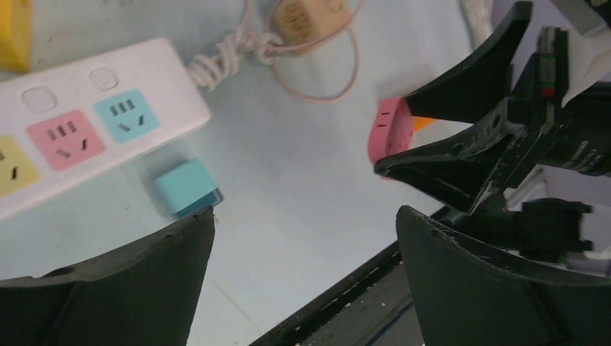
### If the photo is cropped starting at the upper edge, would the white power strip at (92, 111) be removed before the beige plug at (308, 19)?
no

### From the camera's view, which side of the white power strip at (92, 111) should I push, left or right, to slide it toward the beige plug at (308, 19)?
left

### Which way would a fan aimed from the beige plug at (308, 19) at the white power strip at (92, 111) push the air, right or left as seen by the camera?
left

